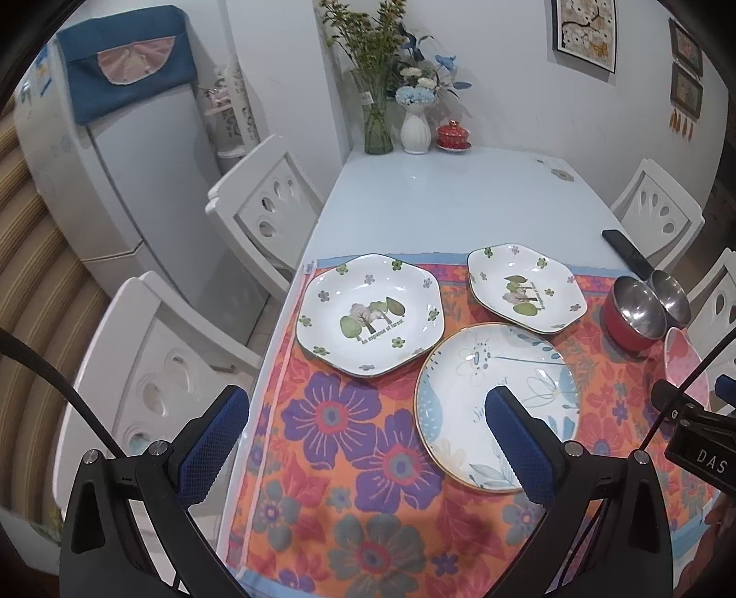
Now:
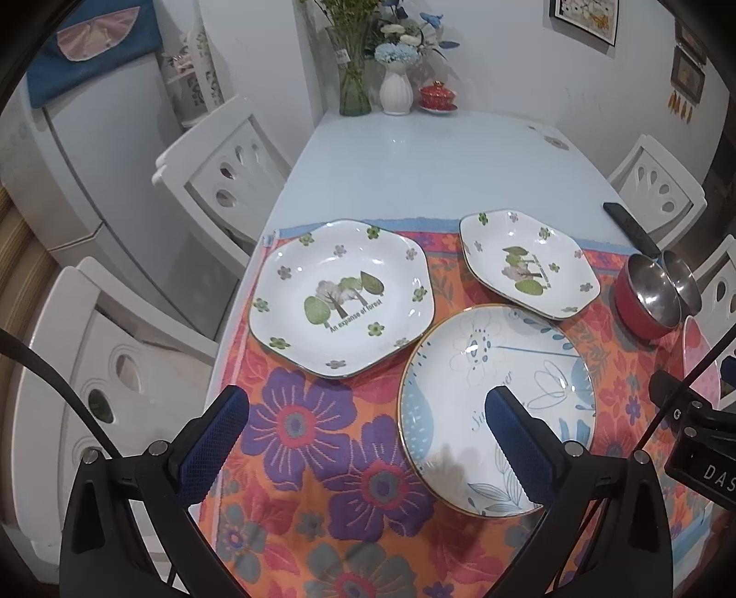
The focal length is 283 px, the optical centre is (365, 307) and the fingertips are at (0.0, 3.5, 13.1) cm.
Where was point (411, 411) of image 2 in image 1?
[424, 404]
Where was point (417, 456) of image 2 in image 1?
[429, 439]
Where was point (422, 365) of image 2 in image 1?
[434, 369]
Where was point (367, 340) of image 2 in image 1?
[391, 351]
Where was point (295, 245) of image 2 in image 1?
[332, 274]
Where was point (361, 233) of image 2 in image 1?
[387, 265]
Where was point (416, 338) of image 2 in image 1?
[430, 348]
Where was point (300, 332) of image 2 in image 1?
[337, 343]
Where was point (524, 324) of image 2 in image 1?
[518, 339]
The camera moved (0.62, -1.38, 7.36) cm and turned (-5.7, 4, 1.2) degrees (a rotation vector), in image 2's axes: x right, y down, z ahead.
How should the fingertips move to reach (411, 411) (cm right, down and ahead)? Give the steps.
Match in image 1: (424, 404)
Lens distortion: small
With the camera's turn undone = (424, 404) rotated by (5.7, -4, -1.2) degrees = (404, 372)
Shift in y = 372 − 411 = -39 px
Pixels from centre = 372 − 307 = 65 px
Depth = (focal length × move down − pixels from centre × move ahead) / shift = (283 × (-1.38) − 65 × 7.36) / (-39) = (-390.54 − 478.4) / (-39) = -868.94 / (-39) = 22.3 cm
Right of the camera ≈ 3.8 cm
Down from the camera ≈ 8.7 cm
From the fingertips = (right, down, depth) − fingertips = (3.8, 8.7, 22.3) − (0.0, 3.5, 13.1) = (3.8, 5.2, 9.2) cm
Is that point where the fingertips would close? no
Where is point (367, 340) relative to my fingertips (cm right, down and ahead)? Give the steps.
Match in image 1: (391, 351)
Lens distortion: small
With the camera's turn undone = (391, 351) rotated by (5.7, -4, -1.2) degrees = (372, 322)
Shift in y = 322 − 340 = -18 px
Pixels from centre = 322 − 307 = 15 px
Depth = (focal length × move down − pixels from centre × move ahead) / shift = (283 × (-1.38) − 15 × 7.36) / (-18) = (-390.54 − 110.4) / (-18) = -500.94 / (-18) = 27.8 cm
Right of the camera = (x − centre x) × depth / focal length = (367 − 365) × 27.8 / 283 = 0.2 cm
Down from the camera = (y − centre y) × depth / focal length = (340 − 307) × 27.8 / 283 = 3.2 cm
From the fingertips = (right, down, depth) − fingertips = (0.2, 3.2, 27.8) − (0.0, 3.5, 13.1) = (0.2, -0.3, 14.7) cm
Is that point where the fingertips would close? no
